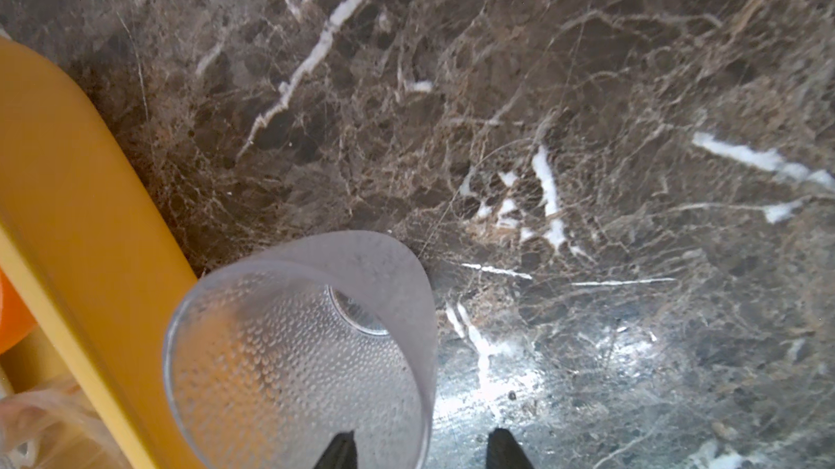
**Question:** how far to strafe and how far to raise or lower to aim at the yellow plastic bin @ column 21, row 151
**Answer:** left by 12.8 centimetres, up by 6.3 centimetres

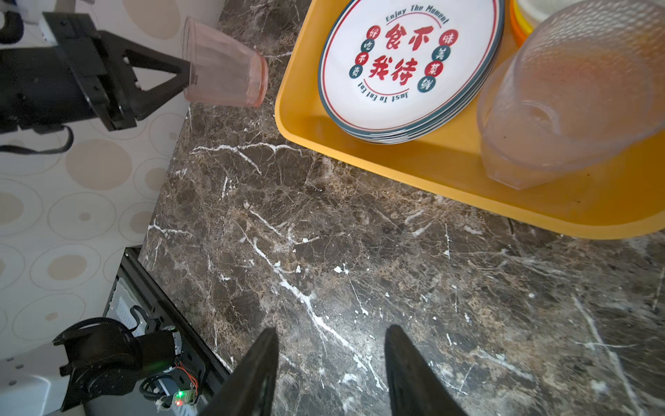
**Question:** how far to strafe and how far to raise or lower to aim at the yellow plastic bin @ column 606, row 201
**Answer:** right by 22.2 centimetres, up by 0.6 centimetres

